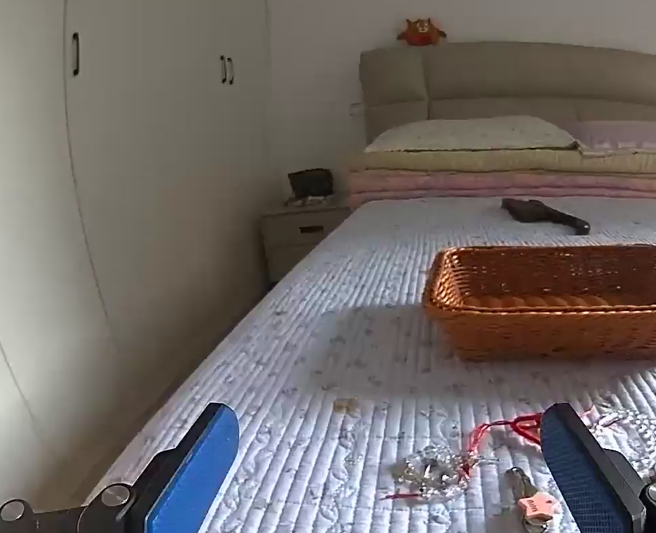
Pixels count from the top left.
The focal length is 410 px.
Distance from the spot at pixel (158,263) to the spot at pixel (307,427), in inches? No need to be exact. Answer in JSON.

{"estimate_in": 40}

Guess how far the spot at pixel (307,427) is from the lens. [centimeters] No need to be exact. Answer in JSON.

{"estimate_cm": 34}

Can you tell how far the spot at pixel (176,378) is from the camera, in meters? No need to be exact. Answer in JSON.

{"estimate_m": 1.18}

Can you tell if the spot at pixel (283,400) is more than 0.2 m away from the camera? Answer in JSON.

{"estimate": true}

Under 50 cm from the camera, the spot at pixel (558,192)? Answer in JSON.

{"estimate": false}

